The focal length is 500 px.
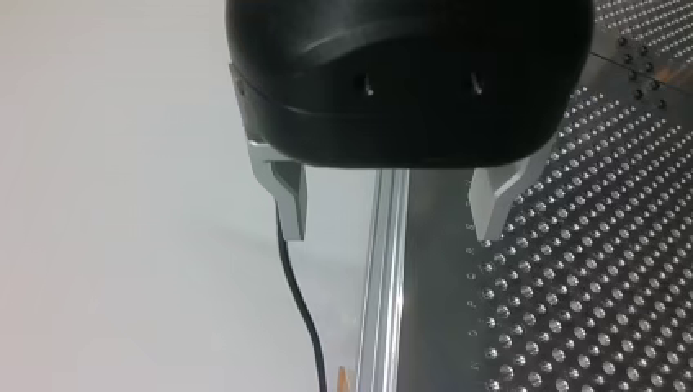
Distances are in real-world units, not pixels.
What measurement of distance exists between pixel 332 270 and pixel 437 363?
0.085 meters

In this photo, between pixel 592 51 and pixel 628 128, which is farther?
pixel 592 51

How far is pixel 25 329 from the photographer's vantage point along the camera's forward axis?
0.833ft

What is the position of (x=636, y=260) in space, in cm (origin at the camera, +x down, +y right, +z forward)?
(3.9, 22.7, 39.9)

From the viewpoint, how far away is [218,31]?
1.287 ft

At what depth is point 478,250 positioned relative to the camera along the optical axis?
349mm

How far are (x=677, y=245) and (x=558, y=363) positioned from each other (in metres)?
0.190

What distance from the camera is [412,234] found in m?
0.337

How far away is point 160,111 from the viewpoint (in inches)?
13.21

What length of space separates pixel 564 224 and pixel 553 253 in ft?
0.112

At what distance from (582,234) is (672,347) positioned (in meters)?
0.101

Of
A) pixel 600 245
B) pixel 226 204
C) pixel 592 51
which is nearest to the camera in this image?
pixel 226 204

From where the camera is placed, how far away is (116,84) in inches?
13.26

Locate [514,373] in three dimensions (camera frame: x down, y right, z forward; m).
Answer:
(0.100, 0.100, 0.309)

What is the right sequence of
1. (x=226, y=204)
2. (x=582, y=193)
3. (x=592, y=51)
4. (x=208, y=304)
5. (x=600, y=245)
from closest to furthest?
(x=208, y=304) < (x=226, y=204) < (x=600, y=245) < (x=582, y=193) < (x=592, y=51)

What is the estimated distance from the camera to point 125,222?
296 millimetres

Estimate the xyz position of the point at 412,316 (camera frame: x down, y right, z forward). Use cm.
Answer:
(6.4, 3.7, 30.5)

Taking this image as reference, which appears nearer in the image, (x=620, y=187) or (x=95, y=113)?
(x=95, y=113)

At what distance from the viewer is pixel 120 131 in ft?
1.049

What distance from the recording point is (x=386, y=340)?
0.973 ft

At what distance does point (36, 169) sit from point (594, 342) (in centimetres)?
37.4

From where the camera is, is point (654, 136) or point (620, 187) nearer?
point (620, 187)

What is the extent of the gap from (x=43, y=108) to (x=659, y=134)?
1.784 ft
